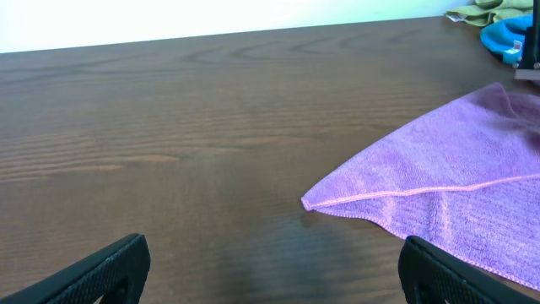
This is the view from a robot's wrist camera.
Q: Left or right: where is the cloth at (441, 182) relative to the jaws?
(a) left
(b) right
A: b
Q: So how far away from us is the cloth at (441, 182) in this picture?
(a) 52cm
(b) 28cm
A: b
